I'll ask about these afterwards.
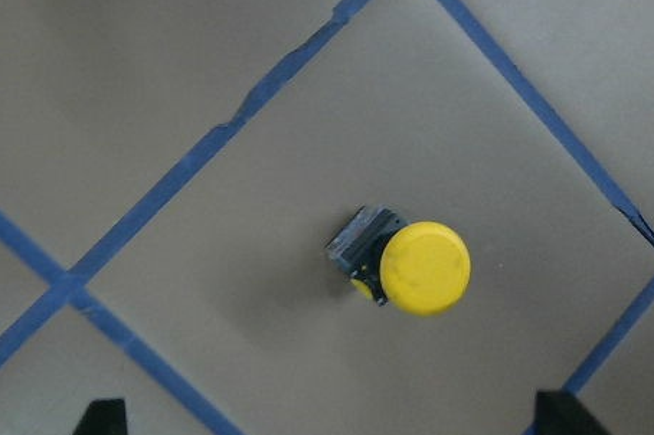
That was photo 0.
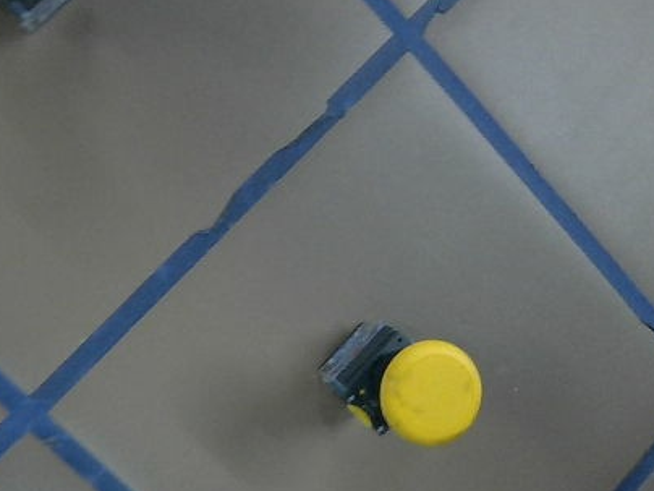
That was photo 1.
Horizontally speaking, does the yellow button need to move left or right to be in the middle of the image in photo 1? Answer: Left
